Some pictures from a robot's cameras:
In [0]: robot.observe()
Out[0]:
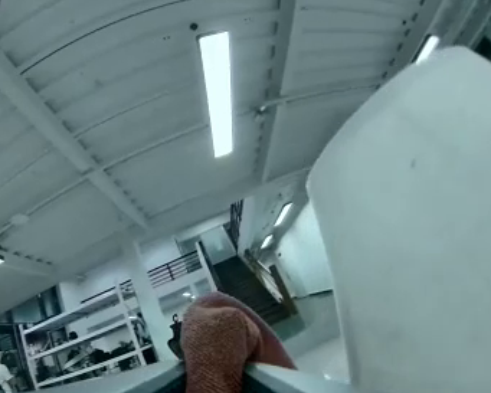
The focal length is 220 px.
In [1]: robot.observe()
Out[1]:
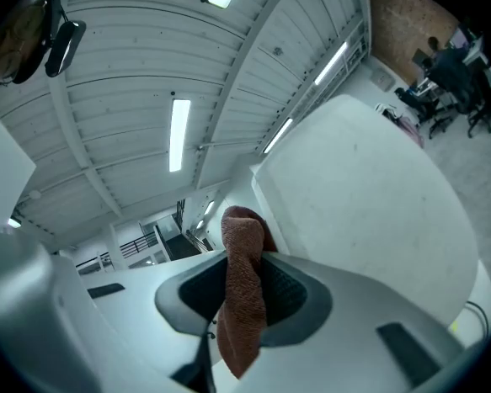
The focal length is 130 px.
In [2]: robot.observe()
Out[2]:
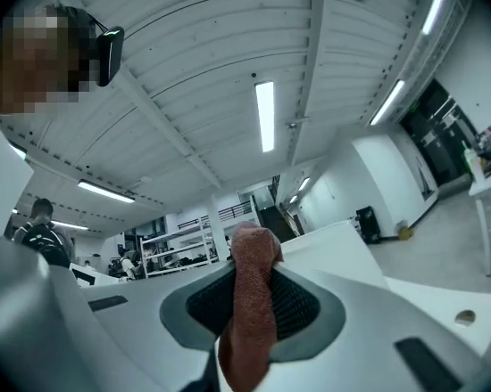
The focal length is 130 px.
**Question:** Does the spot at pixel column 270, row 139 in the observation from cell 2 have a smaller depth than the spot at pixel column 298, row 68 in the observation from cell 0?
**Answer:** yes

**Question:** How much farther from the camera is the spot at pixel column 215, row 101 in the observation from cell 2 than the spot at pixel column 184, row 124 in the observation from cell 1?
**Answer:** 0.26m

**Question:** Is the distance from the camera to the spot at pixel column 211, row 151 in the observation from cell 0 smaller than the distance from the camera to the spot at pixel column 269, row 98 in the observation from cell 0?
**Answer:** no

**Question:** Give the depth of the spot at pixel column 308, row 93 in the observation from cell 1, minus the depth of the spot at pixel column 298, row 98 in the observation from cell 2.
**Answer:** 0.93m

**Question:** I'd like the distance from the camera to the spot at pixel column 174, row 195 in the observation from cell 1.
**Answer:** around 3.06m

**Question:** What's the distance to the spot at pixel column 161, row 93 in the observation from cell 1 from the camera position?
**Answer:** around 1.13m

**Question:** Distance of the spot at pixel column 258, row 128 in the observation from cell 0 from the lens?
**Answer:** around 2.91m

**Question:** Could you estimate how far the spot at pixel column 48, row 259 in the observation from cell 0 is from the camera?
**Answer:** around 2.66m

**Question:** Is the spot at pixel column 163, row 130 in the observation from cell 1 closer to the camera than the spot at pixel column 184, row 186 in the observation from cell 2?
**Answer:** yes

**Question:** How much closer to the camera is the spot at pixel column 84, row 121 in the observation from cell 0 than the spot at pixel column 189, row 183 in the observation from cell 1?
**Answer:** 1.65m

